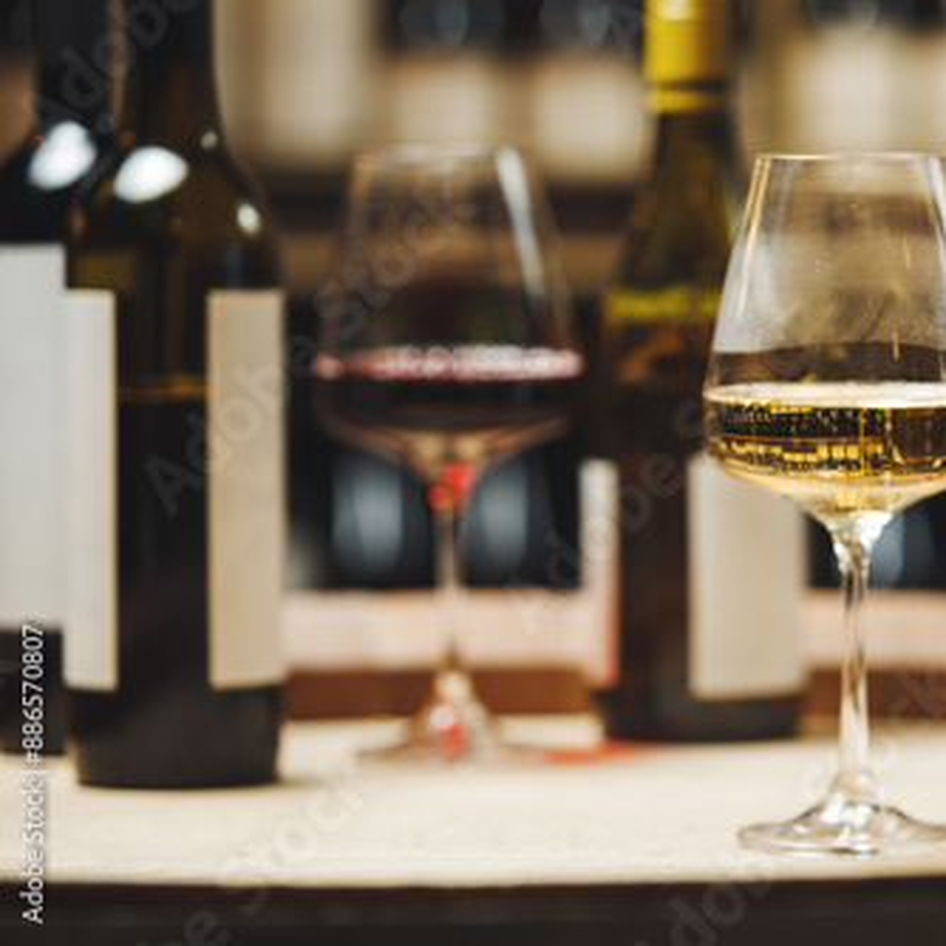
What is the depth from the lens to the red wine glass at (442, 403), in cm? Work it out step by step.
Edges: (446, 146), (446, 760)
True size parallel to the image plane ≈ 24.0 cm
Size in pixels = 760 - 146 = 614 px
Focal length ≈ 4040 px
Distance = focal length × true size / size in pixels = 4040 × 24.0 / 614 = 157.9 cm
